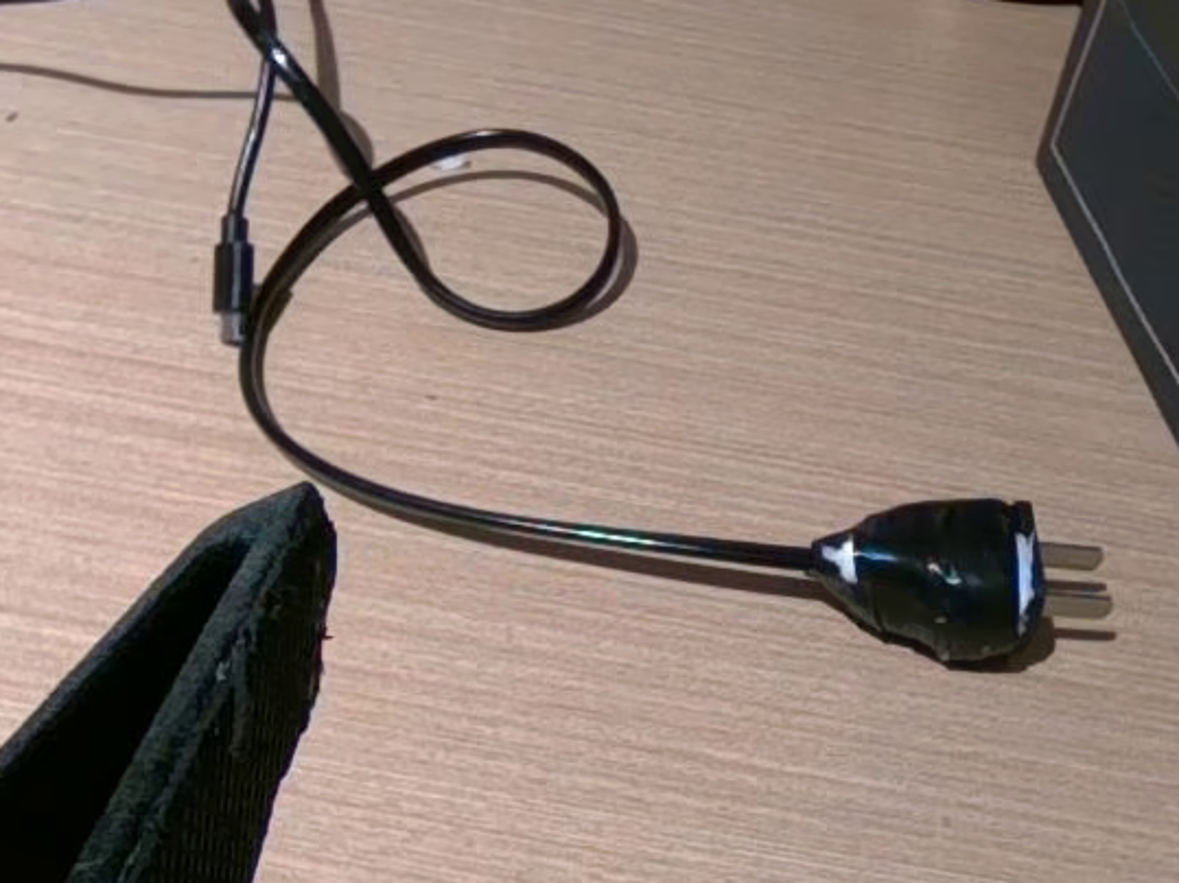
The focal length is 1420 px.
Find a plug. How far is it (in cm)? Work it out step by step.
Location: (937, 567)
Edges: (954, 502), (965, 663)
Apparent size = √((965 - 954)² + (663 - 502)²) = 161 px
Actual size ≈ 3.2 cm
Distance from the camera = focal length × actual size / apparent size = 1420 × 3.2 / 161 = 28.2 cm
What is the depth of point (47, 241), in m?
0.34
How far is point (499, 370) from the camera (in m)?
0.33
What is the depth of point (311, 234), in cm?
34.6
